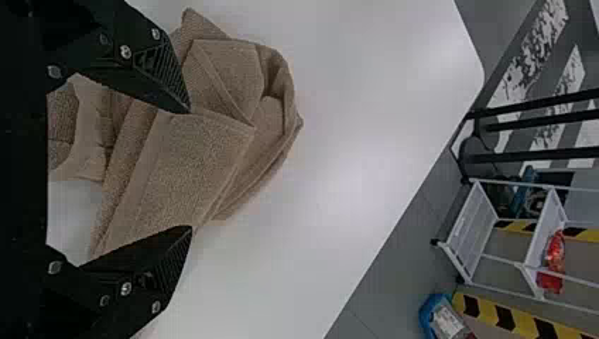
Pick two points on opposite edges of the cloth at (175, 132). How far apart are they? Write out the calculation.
Real size ≈ 23.2 cm
Edge pixels: (99, 180), (286, 64)
Apparent size = √((286 − 99)² + (180 − 64)²) = 220 px
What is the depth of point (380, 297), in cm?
160.7
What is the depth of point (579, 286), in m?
1.574
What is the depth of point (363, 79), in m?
0.462
